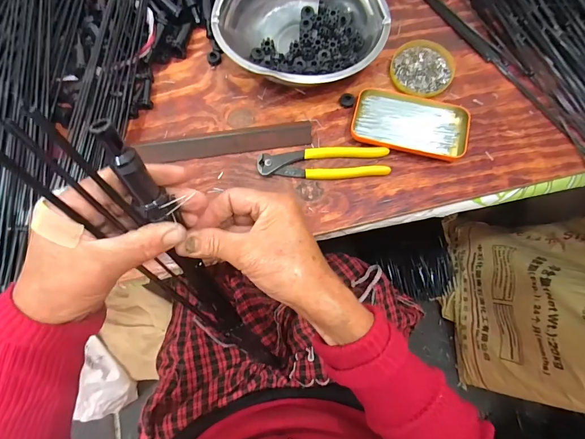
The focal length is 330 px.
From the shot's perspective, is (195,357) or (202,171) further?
(195,357)

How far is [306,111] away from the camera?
0.46 m

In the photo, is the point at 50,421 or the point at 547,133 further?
the point at 547,133

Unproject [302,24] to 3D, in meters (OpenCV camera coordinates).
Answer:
(0.015, -0.277, 0.472)

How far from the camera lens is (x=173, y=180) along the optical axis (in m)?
0.23

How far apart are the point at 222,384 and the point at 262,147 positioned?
354 millimetres

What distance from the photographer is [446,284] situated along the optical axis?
1055 mm

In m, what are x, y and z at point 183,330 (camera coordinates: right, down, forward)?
(-0.181, 0.184, 0.553)

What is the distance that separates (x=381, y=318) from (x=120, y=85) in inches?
16.79

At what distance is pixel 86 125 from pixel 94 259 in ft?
0.91

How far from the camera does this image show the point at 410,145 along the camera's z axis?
1.429 feet

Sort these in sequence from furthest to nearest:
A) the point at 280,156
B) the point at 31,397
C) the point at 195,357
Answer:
1. the point at 195,357
2. the point at 280,156
3. the point at 31,397

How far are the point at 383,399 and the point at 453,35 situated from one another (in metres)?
0.49

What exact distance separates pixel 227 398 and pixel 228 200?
355 mm

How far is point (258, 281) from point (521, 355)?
0.89 metres

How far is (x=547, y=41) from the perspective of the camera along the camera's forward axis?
460 millimetres

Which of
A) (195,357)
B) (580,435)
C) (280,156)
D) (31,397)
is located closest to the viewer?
(31,397)

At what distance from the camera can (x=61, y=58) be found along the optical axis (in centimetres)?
45.1

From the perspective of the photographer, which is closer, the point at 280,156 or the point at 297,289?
the point at 297,289

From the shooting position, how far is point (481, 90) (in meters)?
0.46

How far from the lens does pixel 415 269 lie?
1.00 metres

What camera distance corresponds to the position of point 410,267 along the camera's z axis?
1.00 metres

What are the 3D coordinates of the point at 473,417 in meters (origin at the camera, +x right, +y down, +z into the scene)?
(0.151, 0.166, 0.279)
